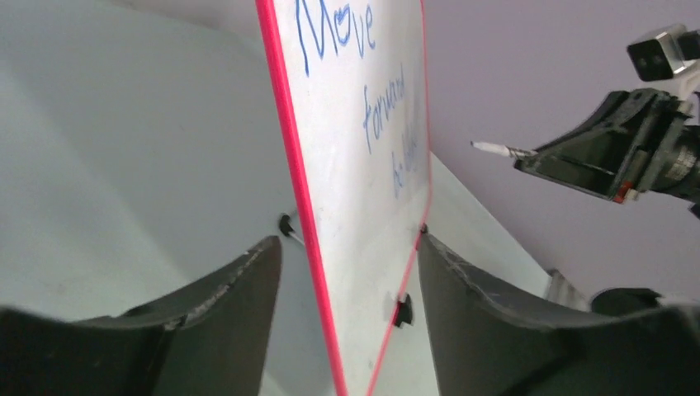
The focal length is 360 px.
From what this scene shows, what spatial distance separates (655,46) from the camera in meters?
0.311

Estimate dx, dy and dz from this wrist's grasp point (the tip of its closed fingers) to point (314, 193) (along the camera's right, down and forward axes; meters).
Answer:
(-0.017, -0.021, 0.027)

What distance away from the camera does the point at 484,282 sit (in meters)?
0.093

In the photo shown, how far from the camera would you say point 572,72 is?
68.0 cm

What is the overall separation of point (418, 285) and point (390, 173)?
17.7 cm

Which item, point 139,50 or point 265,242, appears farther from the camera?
point 139,50

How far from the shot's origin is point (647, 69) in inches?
12.92

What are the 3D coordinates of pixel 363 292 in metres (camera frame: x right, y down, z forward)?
(0.008, 0.071, 0.269)

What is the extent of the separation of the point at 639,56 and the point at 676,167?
0.356 ft

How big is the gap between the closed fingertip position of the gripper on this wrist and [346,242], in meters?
0.077

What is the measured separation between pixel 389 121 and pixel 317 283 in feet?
0.596

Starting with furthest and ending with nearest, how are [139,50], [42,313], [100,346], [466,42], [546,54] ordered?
[466,42], [546,54], [139,50], [42,313], [100,346]

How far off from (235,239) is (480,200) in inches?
25.19

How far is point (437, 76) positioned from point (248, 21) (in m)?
0.431

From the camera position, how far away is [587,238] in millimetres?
721

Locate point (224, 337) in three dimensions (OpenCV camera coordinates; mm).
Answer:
(-31, 34, 86)

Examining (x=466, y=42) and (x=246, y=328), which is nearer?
(x=246, y=328)

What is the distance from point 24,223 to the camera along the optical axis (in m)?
0.233

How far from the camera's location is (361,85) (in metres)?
0.247

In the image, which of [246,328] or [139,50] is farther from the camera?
[139,50]

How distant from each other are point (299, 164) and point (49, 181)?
8.90 inches

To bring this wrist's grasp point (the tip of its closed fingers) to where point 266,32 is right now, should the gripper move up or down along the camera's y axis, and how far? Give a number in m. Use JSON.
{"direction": "up", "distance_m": 0.084}

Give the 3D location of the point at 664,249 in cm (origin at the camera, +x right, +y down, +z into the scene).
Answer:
(58.0, 9.6, 65.4)

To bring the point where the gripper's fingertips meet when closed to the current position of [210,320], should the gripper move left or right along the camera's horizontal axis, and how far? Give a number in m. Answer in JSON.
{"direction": "left", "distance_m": 0.029}

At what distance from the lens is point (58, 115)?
0.305 metres

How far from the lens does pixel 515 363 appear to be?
0.205 ft

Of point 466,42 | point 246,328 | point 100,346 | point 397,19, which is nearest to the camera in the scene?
point 100,346
